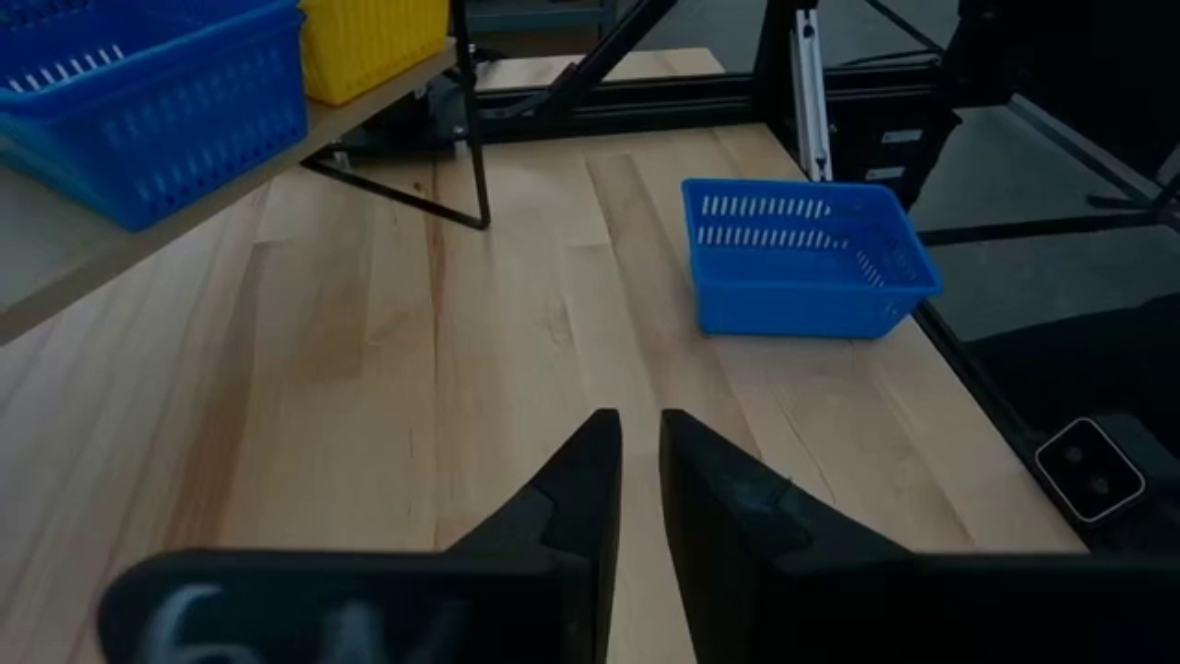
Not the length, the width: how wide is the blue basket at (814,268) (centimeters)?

That'd be about 16 cm.

